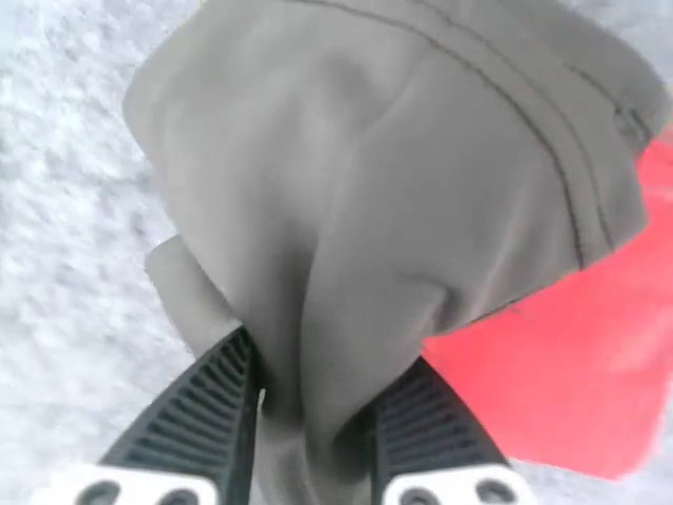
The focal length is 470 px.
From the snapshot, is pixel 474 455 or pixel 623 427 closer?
pixel 474 455

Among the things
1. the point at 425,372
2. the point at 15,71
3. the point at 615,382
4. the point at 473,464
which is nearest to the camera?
the point at 473,464

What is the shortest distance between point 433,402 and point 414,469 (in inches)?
0.72

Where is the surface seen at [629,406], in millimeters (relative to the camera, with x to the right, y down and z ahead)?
(140, 76, 235)

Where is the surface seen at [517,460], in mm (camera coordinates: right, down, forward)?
(97, 117, 270)

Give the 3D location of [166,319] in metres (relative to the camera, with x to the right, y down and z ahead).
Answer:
(-0.090, 0.033, 0.237)

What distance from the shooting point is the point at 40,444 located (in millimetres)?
249

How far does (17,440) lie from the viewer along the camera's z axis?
0.25 meters

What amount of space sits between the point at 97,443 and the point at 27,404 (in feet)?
0.13

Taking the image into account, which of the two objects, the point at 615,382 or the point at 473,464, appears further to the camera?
the point at 615,382

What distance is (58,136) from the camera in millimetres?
213

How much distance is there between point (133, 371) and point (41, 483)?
86 mm

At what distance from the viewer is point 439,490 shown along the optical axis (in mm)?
75

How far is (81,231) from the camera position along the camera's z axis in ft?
0.73

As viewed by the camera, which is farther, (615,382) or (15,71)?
(615,382)

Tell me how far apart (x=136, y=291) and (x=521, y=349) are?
18.9 cm

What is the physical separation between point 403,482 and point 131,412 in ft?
0.71

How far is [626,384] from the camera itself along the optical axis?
23.2 cm

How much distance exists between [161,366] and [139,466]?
177mm

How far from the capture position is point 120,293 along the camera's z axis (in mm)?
232

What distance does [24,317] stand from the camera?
232 millimetres

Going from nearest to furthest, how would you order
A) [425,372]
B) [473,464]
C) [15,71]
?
[473,464]
[425,372]
[15,71]

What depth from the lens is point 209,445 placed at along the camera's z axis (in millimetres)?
87
